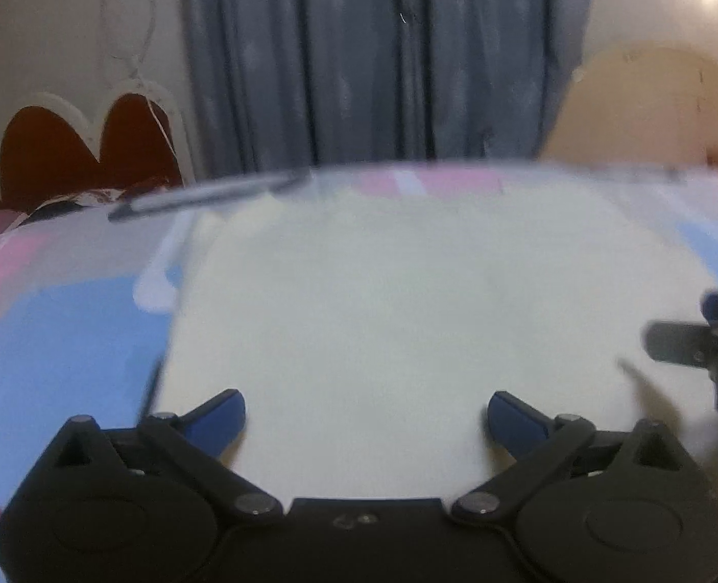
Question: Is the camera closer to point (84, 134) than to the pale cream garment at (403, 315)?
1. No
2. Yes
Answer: 1. No

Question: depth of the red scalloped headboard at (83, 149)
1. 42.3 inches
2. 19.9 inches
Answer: 1. 42.3 inches

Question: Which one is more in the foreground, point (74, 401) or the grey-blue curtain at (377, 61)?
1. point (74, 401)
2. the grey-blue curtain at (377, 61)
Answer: 1. point (74, 401)

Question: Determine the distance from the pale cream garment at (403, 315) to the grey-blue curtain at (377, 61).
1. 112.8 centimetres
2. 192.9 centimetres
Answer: 1. 112.8 centimetres

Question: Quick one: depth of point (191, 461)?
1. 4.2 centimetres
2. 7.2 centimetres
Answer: 2. 7.2 centimetres

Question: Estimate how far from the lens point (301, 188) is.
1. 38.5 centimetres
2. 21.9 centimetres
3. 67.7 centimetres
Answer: 1. 38.5 centimetres

